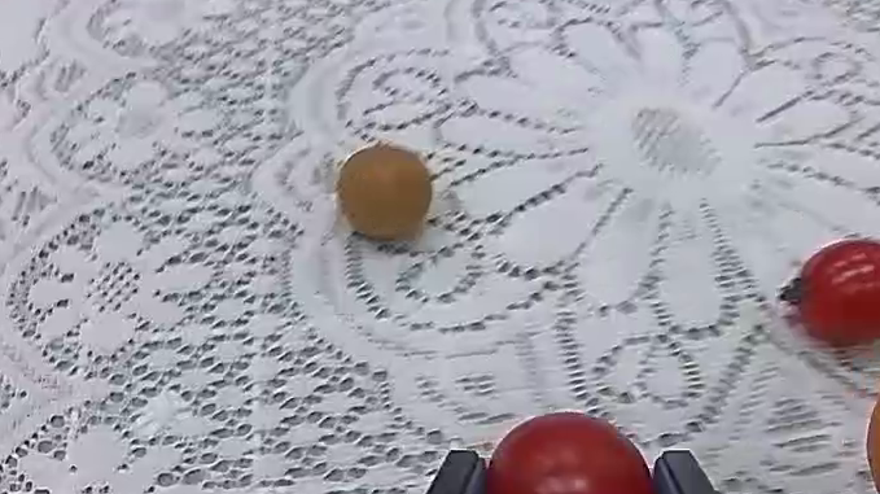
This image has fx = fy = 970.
What horizontal direction, left or right, takes the small round brown fruit near (384, 184) to the small red tomato near (852, 296) in this picture?
right
Is the small round brown fruit near (384, 184) more than 1 centimetre in width? Answer yes or no.
Yes.
Relative to the photo, should the small round brown fruit near (384, 184) be pushed down or up so it arrives at the small red tomato near (852, 296)?
down
